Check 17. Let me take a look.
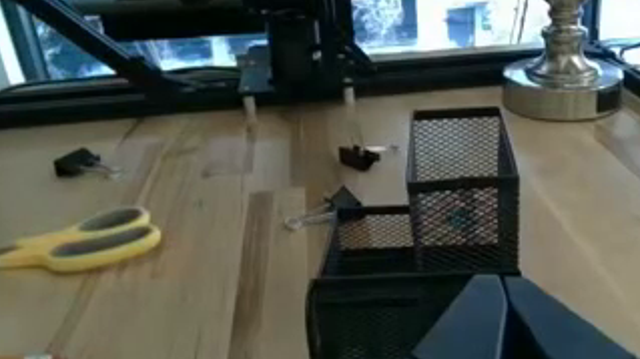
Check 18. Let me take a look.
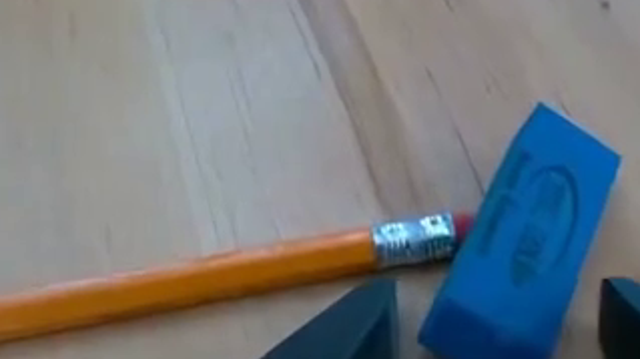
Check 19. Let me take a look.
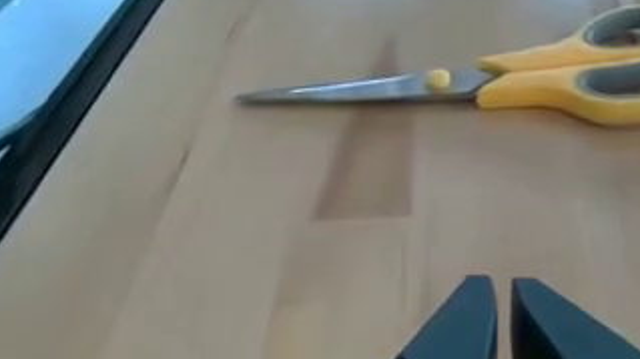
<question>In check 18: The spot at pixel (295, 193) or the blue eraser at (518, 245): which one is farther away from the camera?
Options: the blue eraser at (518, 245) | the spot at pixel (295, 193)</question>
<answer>the spot at pixel (295, 193)</answer>
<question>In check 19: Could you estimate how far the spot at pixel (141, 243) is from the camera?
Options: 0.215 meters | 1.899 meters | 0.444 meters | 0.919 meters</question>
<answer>0.215 meters</answer>
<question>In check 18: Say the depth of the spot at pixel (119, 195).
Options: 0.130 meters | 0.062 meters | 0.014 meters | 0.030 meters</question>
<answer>0.130 meters</answer>
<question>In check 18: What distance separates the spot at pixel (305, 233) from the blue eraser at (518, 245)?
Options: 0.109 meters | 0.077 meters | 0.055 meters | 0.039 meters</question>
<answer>0.039 meters</answer>
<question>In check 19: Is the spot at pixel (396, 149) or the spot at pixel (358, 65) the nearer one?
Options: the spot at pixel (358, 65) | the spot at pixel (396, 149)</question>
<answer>the spot at pixel (396, 149)</answer>
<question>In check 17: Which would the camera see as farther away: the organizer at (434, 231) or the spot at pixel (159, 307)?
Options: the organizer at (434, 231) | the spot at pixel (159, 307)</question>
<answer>the spot at pixel (159, 307)</answer>
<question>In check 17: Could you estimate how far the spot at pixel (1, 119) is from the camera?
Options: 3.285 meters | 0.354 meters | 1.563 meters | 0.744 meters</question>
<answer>0.744 meters</answer>
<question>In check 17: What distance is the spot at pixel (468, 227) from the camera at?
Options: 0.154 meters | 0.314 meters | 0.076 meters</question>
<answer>0.314 meters</answer>
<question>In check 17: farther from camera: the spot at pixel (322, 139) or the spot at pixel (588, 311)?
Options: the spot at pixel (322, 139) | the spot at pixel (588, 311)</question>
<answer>the spot at pixel (322, 139)</answer>
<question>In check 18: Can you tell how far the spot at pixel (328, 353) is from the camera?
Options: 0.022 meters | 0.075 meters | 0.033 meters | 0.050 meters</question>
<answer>0.075 meters</answer>
